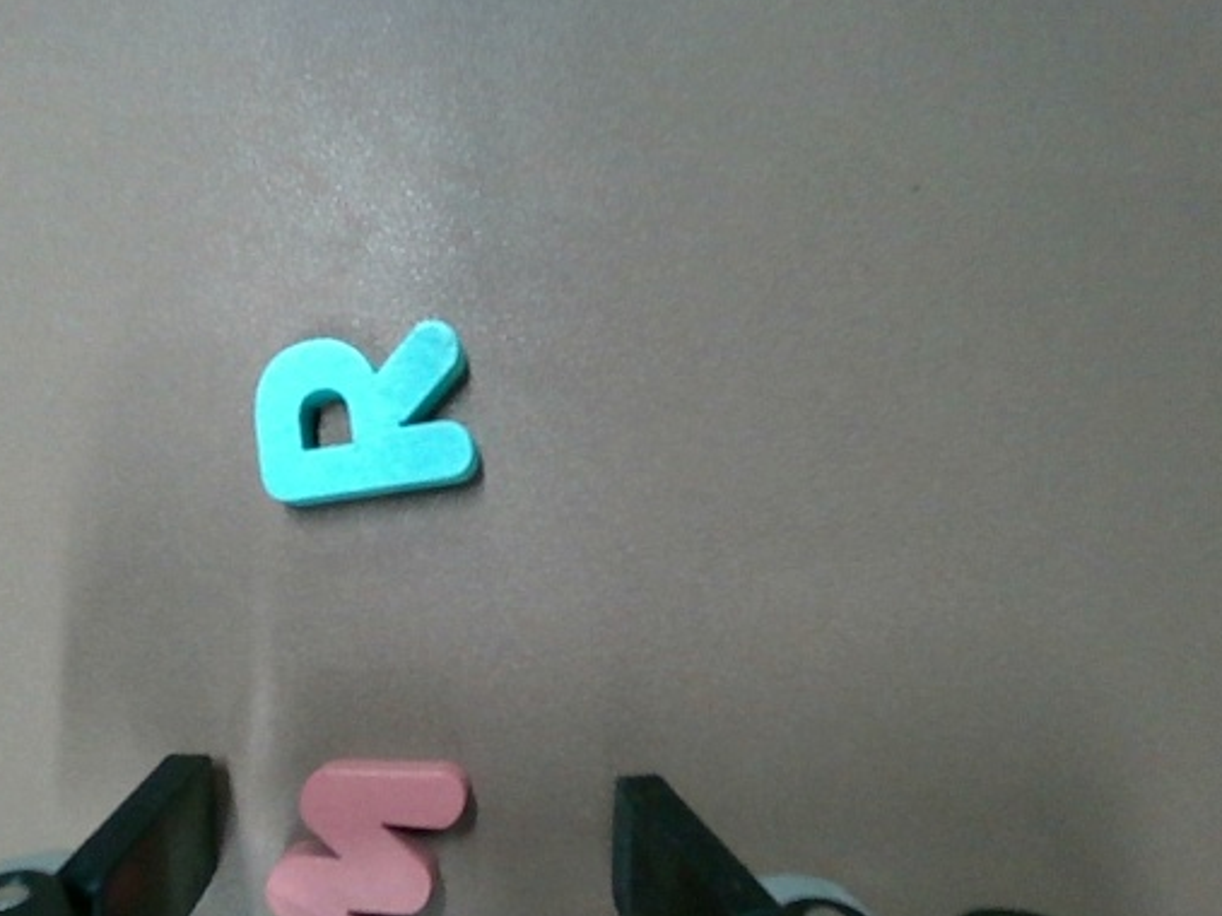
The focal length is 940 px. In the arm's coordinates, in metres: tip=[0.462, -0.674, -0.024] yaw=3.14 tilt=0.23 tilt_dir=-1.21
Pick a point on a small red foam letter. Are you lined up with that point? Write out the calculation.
Small red foam letter: at (331, 888)
Where the gripper would land: (416, 816)
Error right in the picture ≈ -0.010 m
Error up in the picture ≈ -0.005 m
Picture right, in the arm's axes = (cos(yaw), sin(yaw)) = (cos(3.14), sin(3.14)) = (-1.000, 0.002)
Picture up, in the arm's axes = (-sin(yaw), cos(yaw)) = (-0.002, -1.000)
Move = error right × picture right + error up × picture up = -0.010 × (-1.000, 0.002) + (-0.005) × (-0.002, -1.000) = (0.010, 0.005) m
New position = tip + move = (0.462, -0.674) + (0.010, 0.005) = (0.472, -0.669) m
Distance to move = √(0.010² + 0.005²) = 0.011 m
Lined up (within 0.02 m)? 0.011 < 0.02, so yes
